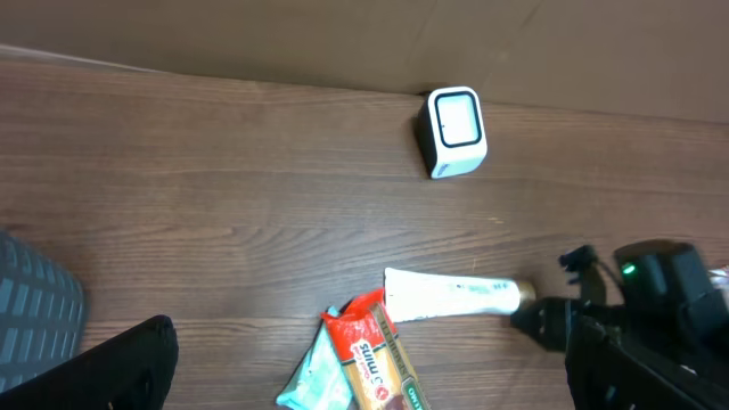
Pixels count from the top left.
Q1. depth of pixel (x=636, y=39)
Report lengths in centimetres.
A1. Looks like 56.3 centimetres.

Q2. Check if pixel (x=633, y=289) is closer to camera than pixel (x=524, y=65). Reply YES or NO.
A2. YES

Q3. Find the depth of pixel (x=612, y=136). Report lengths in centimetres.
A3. That's 73.6 centimetres.

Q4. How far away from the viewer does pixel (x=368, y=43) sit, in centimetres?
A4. It's about 55.8 centimetres away.

